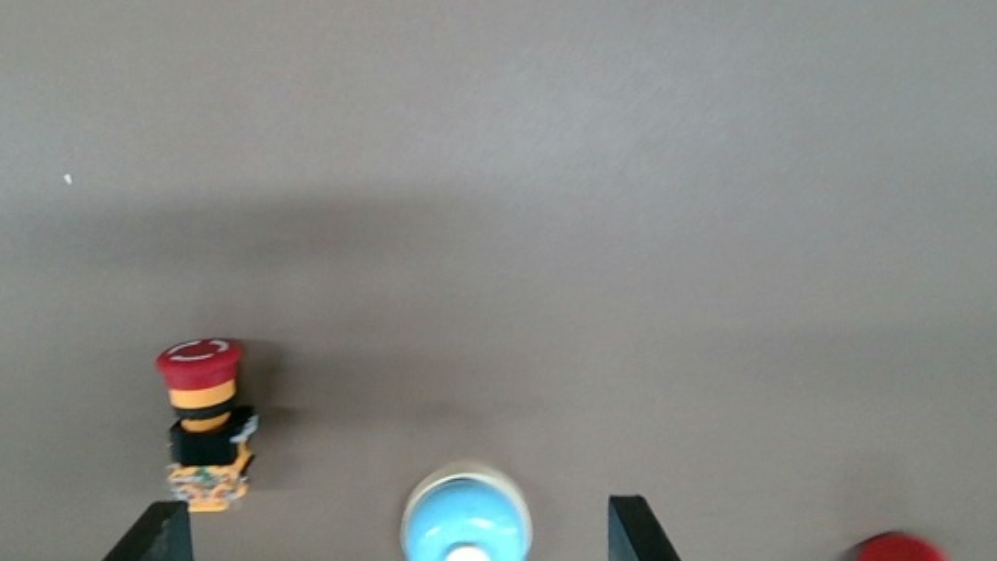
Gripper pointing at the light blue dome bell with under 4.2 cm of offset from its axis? nope
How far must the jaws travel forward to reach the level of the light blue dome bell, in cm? 16.1 cm
